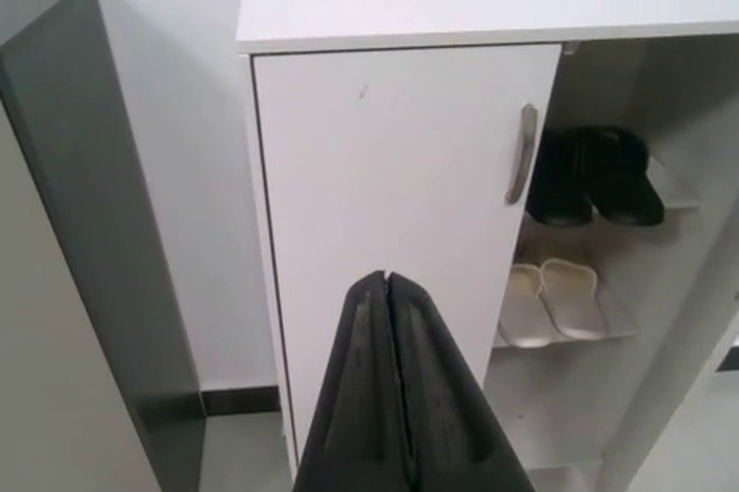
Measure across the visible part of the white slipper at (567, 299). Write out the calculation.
True span ≈ 7.4 cm
Edge pixels: (545, 304), (596, 294)
Span in the image = sqrt((596 - 545)^2 + (304 - 294)^2) = 52 px
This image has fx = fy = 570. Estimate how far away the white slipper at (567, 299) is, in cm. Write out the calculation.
Depth = focal length * true span / span in the image = 570 * 7.4 / 52 = 81.1 cm
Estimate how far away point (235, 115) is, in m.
0.715
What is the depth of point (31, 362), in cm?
60.2
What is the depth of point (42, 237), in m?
0.501
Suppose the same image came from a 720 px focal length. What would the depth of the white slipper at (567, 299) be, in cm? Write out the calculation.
Depth = focal length * true span / span in the image = 720 * 7.4 / 52 = 102.5 cm
